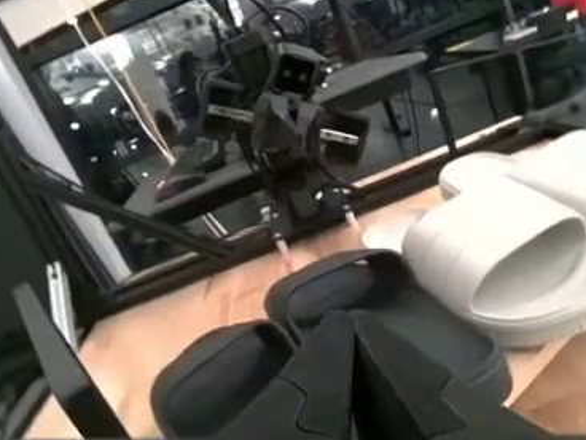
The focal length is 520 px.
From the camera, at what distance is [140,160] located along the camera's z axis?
12.486 ft

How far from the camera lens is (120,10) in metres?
3.513

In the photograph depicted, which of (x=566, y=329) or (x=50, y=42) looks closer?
(x=566, y=329)

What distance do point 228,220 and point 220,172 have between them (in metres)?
0.130

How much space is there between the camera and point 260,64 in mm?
618

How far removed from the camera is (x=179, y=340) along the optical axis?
1.995ft

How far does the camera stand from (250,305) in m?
0.620

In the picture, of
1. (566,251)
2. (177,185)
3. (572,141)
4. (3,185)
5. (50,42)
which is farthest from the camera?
(50,42)

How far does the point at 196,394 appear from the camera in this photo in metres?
0.290

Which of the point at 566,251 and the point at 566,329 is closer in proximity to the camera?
the point at 566,329

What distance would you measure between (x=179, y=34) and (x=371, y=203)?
319.4cm

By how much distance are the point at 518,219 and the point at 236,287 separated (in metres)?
0.441

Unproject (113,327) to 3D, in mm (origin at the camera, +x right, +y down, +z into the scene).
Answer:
(-257, 155, 738)

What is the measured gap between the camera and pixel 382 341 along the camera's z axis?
0.086 m

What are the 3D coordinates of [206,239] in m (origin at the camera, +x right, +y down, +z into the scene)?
(-0.129, 0.031, 0.775)

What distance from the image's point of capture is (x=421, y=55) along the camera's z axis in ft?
3.743

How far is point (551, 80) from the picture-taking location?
11.781 ft

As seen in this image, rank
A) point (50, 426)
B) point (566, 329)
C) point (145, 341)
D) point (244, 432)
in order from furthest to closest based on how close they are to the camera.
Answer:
point (145, 341) > point (50, 426) > point (566, 329) > point (244, 432)

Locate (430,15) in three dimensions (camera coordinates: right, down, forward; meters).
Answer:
(0.967, -1.430, 3.645)

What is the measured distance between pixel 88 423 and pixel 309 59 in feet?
1.633

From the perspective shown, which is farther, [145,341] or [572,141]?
[145,341]

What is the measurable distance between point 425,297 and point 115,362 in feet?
1.419

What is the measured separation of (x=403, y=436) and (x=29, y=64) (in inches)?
161.52
